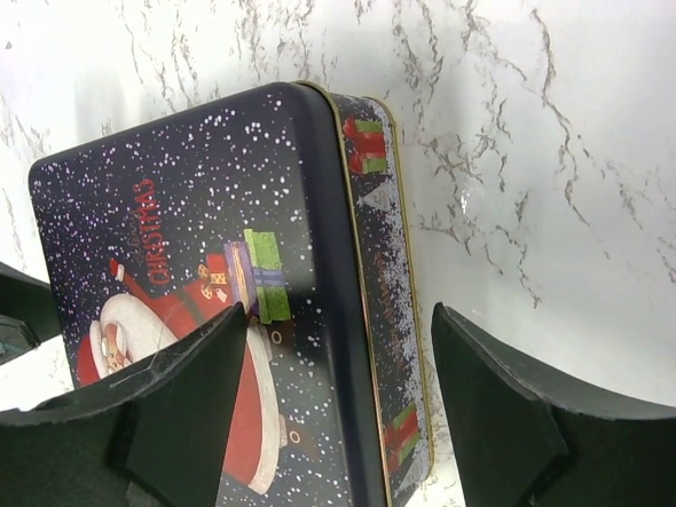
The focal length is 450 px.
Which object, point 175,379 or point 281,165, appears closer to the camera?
point 175,379

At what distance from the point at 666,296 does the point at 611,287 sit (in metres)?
0.015

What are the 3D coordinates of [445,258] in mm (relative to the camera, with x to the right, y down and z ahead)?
(42, 2, 175)

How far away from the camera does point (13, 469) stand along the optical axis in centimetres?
5.0

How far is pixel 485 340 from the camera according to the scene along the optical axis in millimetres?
110

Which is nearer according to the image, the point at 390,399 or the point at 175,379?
the point at 175,379

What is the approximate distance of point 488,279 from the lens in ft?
0.547

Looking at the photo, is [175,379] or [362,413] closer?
[175,379]

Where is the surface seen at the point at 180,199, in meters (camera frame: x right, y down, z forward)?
(-0.056, -0.019, 0.161)

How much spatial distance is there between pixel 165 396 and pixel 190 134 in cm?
9.8

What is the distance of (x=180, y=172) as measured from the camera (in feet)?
0.520

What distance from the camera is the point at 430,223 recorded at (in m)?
0.176

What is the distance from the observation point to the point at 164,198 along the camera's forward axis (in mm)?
166

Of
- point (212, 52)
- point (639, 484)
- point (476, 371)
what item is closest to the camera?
point (639, 484)

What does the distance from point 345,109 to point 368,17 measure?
5.9 centimetres

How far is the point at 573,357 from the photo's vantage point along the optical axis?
0.505 ft

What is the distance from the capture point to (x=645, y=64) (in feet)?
0.421

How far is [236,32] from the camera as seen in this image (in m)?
0.217

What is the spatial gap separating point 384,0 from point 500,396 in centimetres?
15.1

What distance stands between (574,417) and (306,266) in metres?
0.088

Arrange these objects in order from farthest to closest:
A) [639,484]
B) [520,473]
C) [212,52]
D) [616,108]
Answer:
[212,52], [616,108], [520,473], [639,484]

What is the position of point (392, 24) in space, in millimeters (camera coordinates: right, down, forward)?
(21, -88, 171)

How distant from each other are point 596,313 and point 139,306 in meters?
0.173
